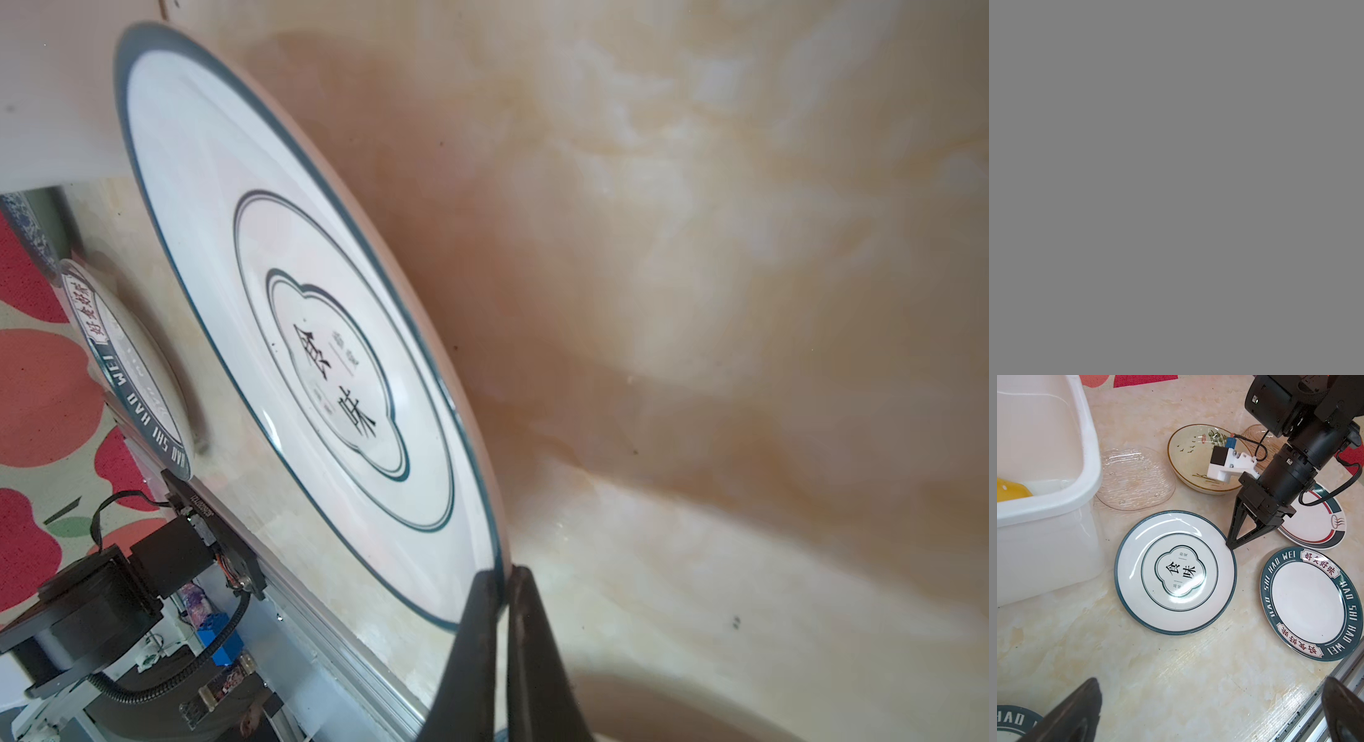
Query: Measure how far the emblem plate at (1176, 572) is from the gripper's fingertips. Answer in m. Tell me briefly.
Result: 0.274 meters in a straight line.
